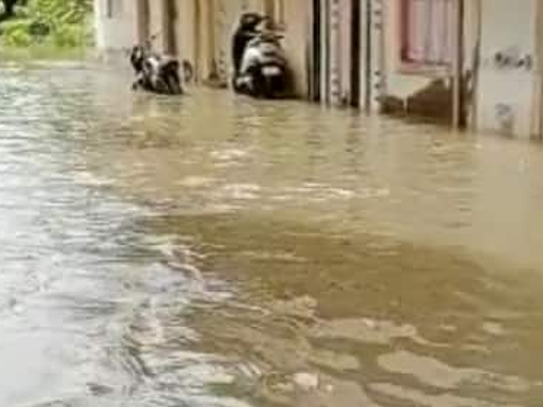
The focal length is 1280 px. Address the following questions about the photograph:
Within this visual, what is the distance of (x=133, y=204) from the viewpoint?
8733 millimetres

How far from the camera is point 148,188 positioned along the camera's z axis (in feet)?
31.3

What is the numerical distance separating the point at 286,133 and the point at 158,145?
1876 mm

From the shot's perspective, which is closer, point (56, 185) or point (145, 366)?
point (145, 366)

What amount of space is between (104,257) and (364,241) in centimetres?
149

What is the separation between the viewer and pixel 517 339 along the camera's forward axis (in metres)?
5.12

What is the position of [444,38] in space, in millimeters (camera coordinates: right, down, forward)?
(2097, -1996, 15629)

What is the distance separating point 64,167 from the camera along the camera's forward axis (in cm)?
1083

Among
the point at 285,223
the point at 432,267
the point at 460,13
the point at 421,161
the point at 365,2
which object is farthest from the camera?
the point at 365,2

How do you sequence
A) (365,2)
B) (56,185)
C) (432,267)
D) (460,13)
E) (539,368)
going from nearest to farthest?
1. (539,368)
2. (432,267)
3. (56,185)
4. (460,13)
5. (365,2)

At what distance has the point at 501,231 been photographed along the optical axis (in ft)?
25.0

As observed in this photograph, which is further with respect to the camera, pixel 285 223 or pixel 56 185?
pixel 56 185

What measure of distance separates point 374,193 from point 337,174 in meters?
1.16

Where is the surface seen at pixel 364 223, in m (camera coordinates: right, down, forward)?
(0.57, 0.13, 7.92)

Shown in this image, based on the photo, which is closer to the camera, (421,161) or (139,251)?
(139,251)

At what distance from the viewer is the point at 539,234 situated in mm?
7506

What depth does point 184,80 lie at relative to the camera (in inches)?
916

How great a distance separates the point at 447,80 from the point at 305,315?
403 inches

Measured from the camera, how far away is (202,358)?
491 centimetres

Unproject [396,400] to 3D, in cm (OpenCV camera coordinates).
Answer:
(43, 67, 436)

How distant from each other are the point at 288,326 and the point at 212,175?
5092 mm

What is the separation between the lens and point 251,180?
10.1 meters

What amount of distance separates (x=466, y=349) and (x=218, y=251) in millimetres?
2362
